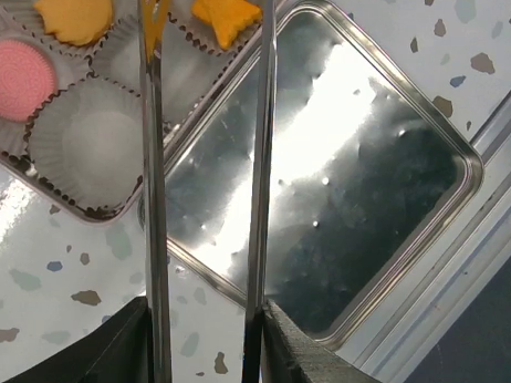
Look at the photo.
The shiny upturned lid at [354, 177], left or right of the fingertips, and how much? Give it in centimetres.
Right 9.8 centimetres.
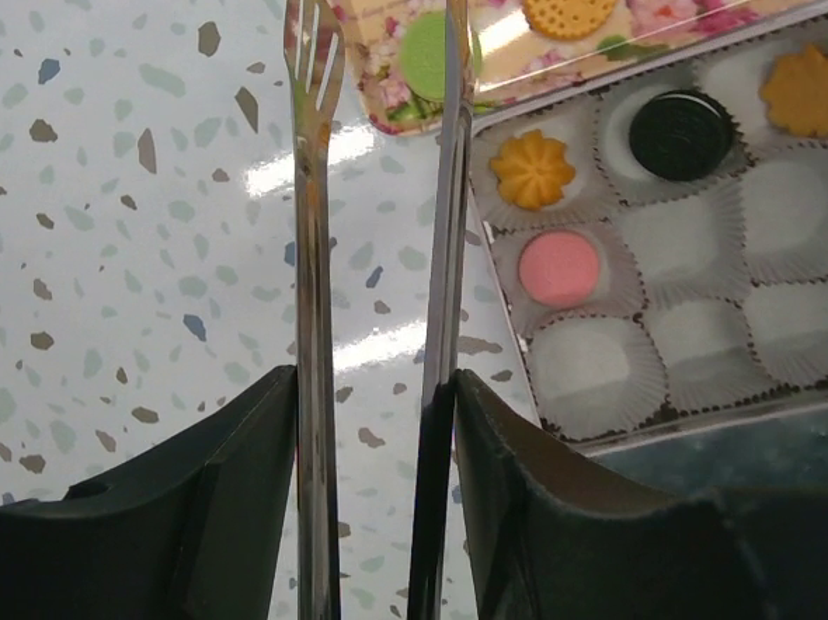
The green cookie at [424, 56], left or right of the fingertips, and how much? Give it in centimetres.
Right 2.0 centimetres.
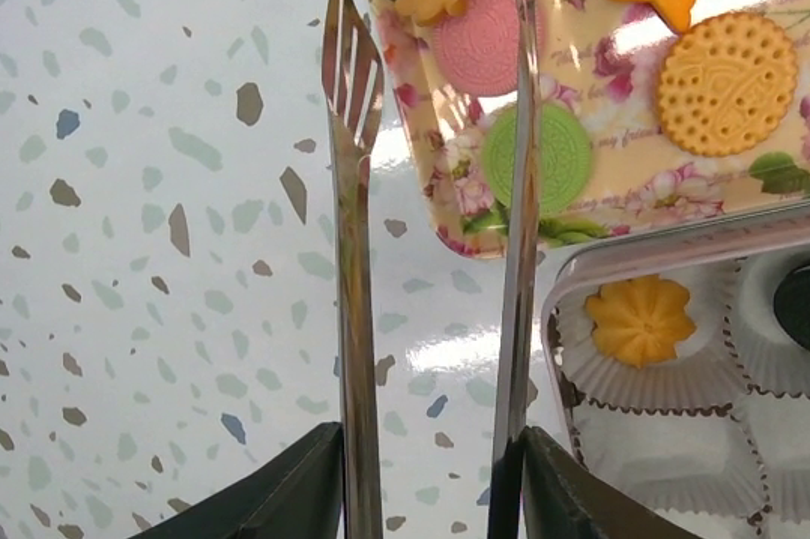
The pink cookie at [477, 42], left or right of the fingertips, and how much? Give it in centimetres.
Right 1.5 centimetres.
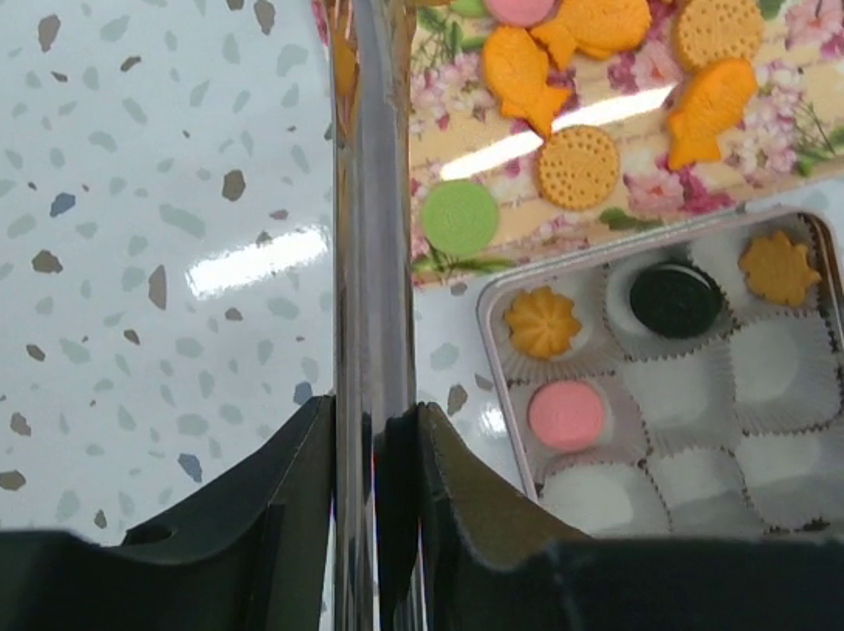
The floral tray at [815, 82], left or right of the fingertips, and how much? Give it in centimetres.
Right 24.3 centimetres.
